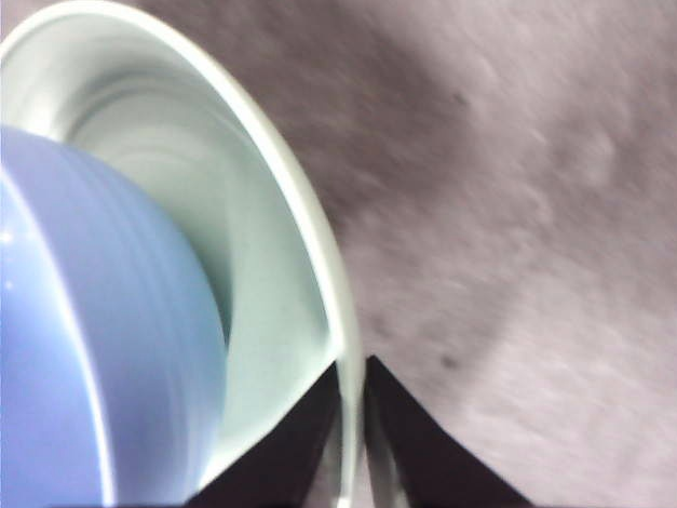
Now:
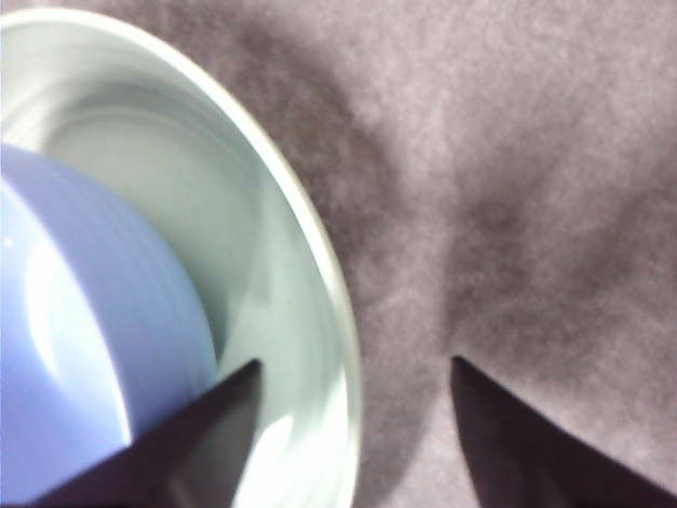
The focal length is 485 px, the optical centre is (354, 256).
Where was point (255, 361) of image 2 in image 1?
on the gripper
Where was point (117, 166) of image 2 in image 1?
out of view
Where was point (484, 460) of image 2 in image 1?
on the gripper
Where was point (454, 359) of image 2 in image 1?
on the gripper
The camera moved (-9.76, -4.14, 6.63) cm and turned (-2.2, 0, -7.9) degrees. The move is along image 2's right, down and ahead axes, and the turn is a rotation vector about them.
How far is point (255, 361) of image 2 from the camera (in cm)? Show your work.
Match in image 1: it moves with the camera, so can't triangulate
Depth by eye ≈ 12.0 cm
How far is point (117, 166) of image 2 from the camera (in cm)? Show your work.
Match in image 1: out of view, so can't triangulate
Depth by eye ≈ 15.6 cm
